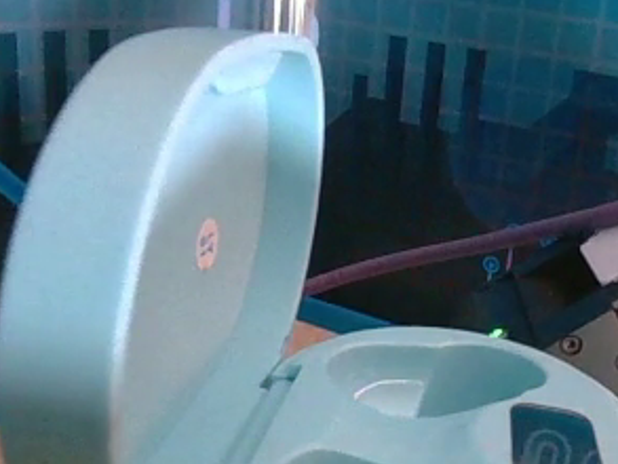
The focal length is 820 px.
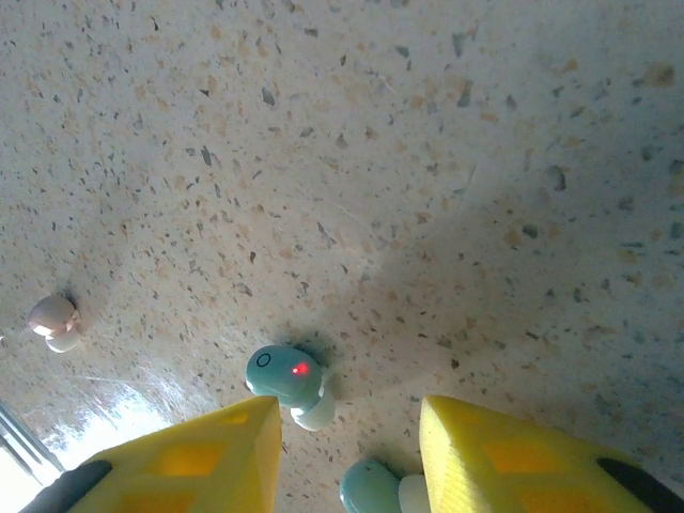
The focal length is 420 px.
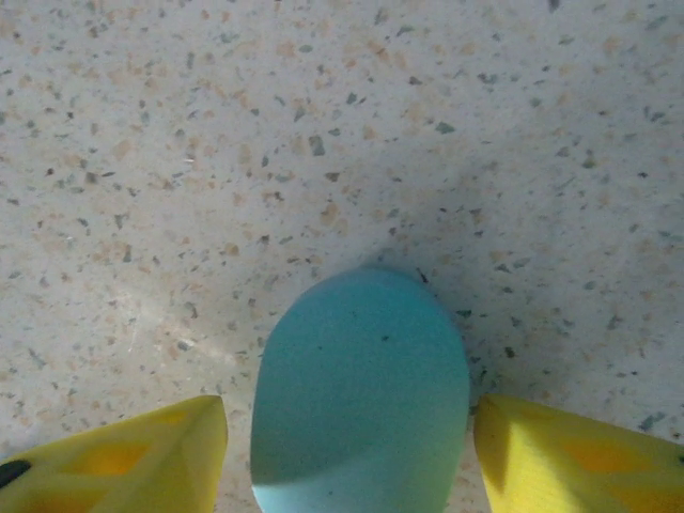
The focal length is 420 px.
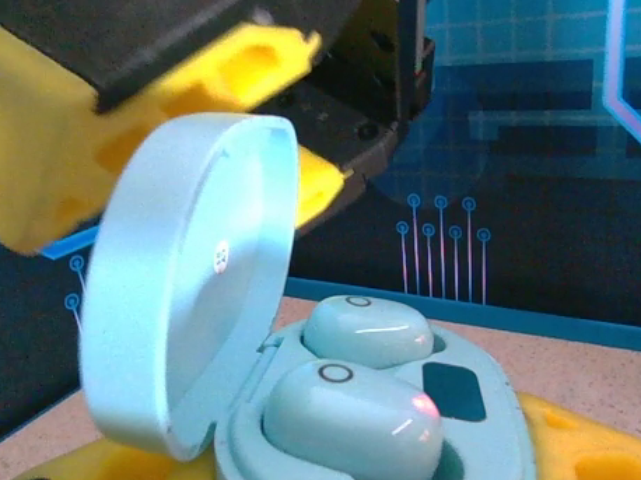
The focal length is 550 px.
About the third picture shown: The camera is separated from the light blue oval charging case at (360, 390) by 0.079 m.
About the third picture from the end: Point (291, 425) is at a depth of 0.133 m.
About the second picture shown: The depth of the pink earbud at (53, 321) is 0.173 m.
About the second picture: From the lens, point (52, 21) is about 0.123 m away.
